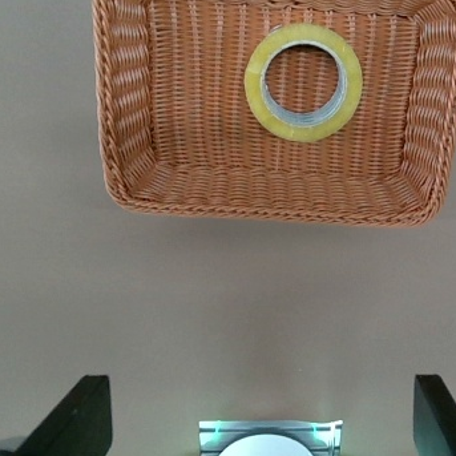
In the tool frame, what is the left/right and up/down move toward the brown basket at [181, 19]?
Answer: 105 mm left / 202 mm up
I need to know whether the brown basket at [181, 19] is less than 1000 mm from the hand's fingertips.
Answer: Yes
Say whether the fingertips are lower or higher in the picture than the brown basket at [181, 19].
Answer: Lower
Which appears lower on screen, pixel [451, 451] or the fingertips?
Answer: Pixel [451, 451]
